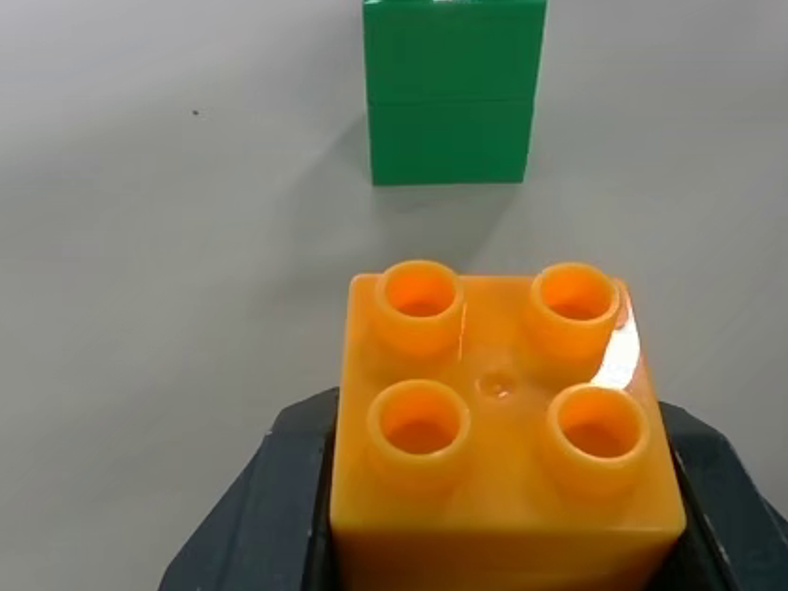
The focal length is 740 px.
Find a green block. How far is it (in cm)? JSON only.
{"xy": [445, 139], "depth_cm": 15.1}
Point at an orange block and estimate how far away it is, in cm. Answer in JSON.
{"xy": [507, 513], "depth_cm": 6.7}
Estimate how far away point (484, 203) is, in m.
0.155
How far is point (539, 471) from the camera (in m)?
0.070
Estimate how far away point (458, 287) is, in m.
0.078
